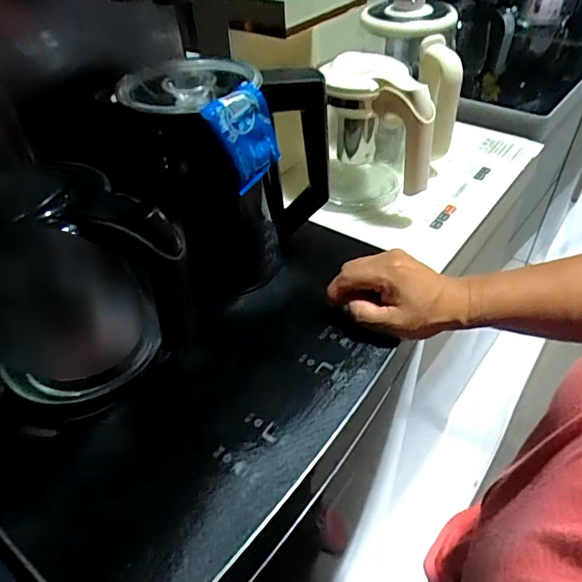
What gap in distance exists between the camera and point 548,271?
412mm

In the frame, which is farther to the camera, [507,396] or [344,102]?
[507,396]

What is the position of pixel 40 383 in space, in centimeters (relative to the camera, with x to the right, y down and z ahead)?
(-20.3, 7.5, 39.2)

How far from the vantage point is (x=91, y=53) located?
482 millimetres

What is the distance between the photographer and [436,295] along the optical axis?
40.2 centimetres

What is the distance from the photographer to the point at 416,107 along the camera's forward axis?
0.511 meters

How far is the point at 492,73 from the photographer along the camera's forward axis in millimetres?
999

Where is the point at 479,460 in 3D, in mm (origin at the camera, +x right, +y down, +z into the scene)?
(521, 469, 1338)

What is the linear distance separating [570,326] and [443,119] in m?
0.346

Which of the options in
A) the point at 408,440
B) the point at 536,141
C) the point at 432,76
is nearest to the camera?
the point at 432,76

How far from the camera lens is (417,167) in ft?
1.795

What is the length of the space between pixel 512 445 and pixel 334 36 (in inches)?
46.50

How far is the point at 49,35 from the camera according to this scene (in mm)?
474

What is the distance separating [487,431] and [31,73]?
1.336 metres

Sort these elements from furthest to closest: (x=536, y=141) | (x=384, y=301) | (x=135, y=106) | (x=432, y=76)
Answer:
1. (x=536, y=141)
2. (x=432, y=76)
3. (x=384, y=301)
4. (x=135, y=106)

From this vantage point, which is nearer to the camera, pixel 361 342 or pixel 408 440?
pixel 361 342

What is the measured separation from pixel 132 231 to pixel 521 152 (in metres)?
0.660

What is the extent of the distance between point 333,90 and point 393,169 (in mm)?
192

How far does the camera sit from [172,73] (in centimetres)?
42.6

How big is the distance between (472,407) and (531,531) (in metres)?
1.182

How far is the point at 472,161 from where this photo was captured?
725 millimetres

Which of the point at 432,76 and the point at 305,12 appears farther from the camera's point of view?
the point at 432,76

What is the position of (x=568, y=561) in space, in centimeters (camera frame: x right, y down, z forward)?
(11.2, 10.9, 19.5)
